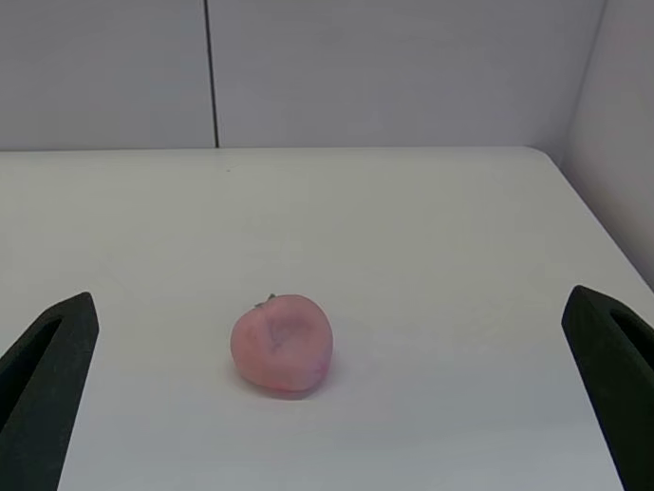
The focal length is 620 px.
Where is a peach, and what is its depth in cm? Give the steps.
Position in the image: (282, 344)
Opposite edges: (230, 346), (333, 346)
Size in the image = 333 - 230 = 103 px
True size: about 6.1 cm
Depth = focal length * true size / size in the image = 620 * 6.1 / 103 = 36.7 cm
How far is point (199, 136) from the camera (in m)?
0.692
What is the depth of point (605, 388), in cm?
10.6
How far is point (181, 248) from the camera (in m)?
0.522
